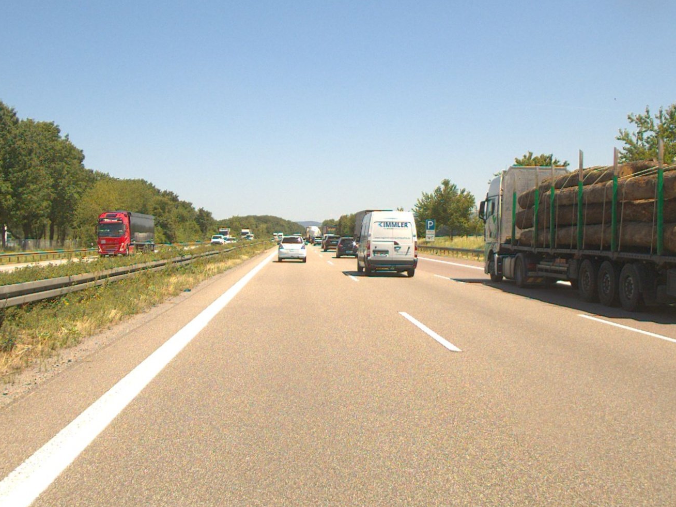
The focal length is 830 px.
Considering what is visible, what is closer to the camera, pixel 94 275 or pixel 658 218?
pixel 94 275

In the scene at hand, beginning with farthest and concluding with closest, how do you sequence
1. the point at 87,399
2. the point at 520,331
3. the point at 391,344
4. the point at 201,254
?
1. the point at 201,254
2. the point at 520,331
3. the point at 391,344
4. the point at 87,399

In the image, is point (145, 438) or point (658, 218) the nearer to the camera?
point (145, 438)

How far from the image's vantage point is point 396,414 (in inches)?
291

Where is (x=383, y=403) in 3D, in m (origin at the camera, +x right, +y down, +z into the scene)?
(0.43, 1.33, 7.85)

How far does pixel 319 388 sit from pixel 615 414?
112 inches

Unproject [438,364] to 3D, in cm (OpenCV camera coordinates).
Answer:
(123, 130, 1036)

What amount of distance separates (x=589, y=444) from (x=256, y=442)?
248cm

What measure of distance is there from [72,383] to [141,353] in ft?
7.59

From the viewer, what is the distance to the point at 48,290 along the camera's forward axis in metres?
14.0

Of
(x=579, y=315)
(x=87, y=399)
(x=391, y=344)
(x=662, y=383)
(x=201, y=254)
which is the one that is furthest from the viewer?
(x=201, y=254)

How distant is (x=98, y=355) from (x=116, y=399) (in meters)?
2.97

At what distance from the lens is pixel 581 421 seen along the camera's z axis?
7213 mm

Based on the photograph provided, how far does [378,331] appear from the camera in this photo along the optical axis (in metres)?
13.9

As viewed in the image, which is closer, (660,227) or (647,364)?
(647,364)

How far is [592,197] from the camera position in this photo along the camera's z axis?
21.3 m

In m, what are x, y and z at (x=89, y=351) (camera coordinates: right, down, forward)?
(-3.38, 1.27, 11.31)

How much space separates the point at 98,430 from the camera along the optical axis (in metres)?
6.81

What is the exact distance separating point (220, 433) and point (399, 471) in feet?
5.38

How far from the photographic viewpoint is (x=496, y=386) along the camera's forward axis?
8.82 m

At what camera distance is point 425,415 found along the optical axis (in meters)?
7.20

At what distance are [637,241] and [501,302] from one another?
11.9 ft

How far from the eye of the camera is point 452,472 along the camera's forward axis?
5533 mm
